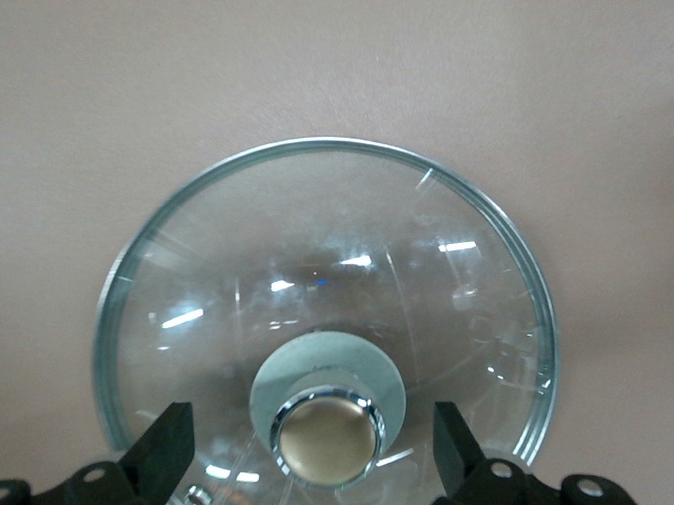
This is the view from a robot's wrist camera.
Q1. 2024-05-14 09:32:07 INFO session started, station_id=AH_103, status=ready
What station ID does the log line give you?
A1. AH_103

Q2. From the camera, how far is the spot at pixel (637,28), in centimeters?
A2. ~19.6 cm

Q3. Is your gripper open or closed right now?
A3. It is open, with a wide gap between the two black fingers.

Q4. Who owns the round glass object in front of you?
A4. Can't tell from the photo.

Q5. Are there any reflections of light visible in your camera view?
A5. Yes, several bright reflections of lights show on the clear glass.

